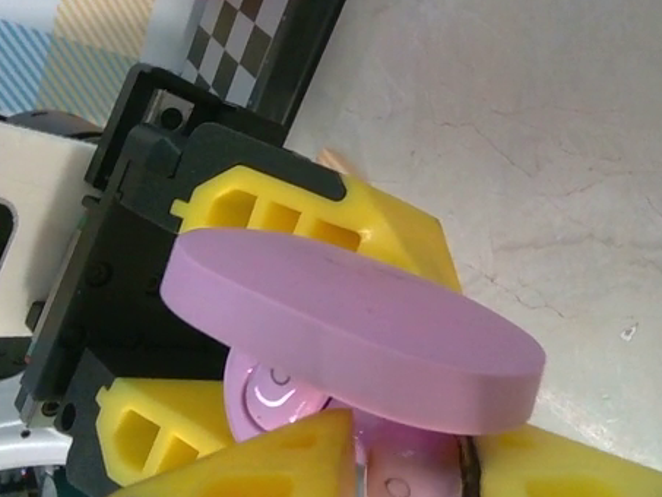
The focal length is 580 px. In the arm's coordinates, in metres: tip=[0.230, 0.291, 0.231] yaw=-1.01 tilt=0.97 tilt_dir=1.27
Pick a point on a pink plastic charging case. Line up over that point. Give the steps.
Pink plastic charging case: at (314, 319)
Spot straight below the gripper: (407, 439)
Offset right in the image ≈ 0.013 m (measured in the arm's xy plane; from this camera angle, the point appears left of the landing spot)
Offset up in the image ≈ 0.018 m
Image right, in the arm's axes = (cos(yaw), sin(yaw)) = (cos(-1.01), sin(-1.01)) = (0.532, -0.847)
Image up, in the arm's axes = (-sin(yaw), cos(yaw)) = (0.847, 0.532)
Move = offset right · image right + offset up · image up = 0.013 · (0.532, -0.847) + 0.018 · (0.847, 0.532) = (0.022, -0.001) m
New position = tip + move = (0.230, 0.291) + (0.022, -0.001) = (0.252, 0.290) m
Length of the move = √(0.022² + (-0.001)²) = 0.022 m
Lined up before moving (within 0.02 m)? 0.022 ≥ 0.02, so no
